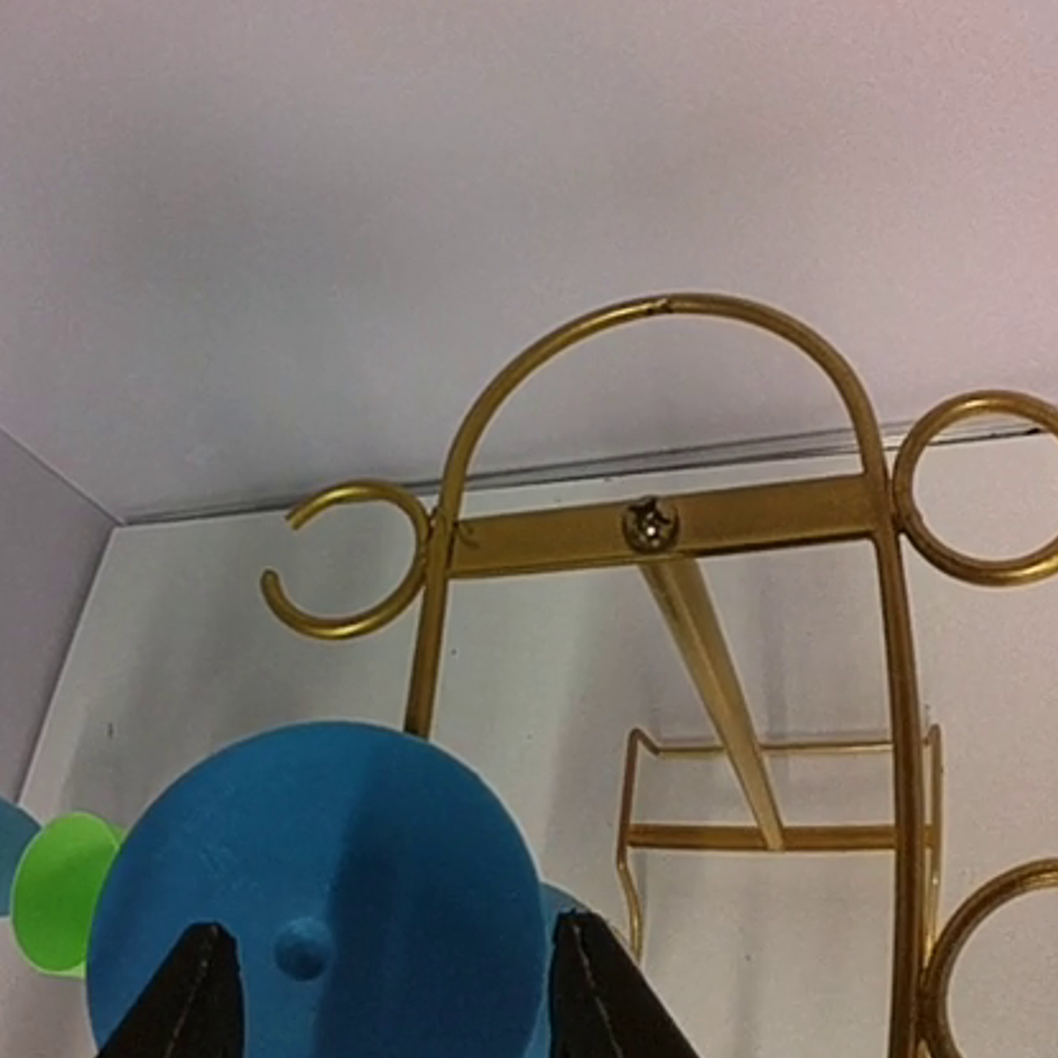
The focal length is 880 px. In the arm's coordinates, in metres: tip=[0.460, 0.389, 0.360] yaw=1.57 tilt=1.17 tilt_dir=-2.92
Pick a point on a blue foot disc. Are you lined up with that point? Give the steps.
Blue foot disc: at (319, 939)
Where the gripper would land if lowered vertically: (471, 983)
Error right in the picture ≈ -0.024 m
Error up in the picture ≈ 0.008 m
Picture right, in the arm's axes = (cos(yaw), sin(yaw)) = (cos(1.57), sin(1.57)) = (0.001, 1.000)
Picture up, in the arm's axes = (-sin(yaw), cos(yaw)) = (-1.000, 0.001)
Move = error right * picture right + error up * picture up = -0.024 * (0.001, 1.000) + 0.008 * (-1.000, 0.001) = (-0.008, -0.024) m
New position = tip + move = (0.460, 0.389) + (-0.008, -0.024) = (0.452, 0.365) m
Length of the move = sqrt((-0.008)^2 + (-0.024)^2) = 0.025 m
Lined up (within 0.02 m)? 0.025 >= 0.02, so no
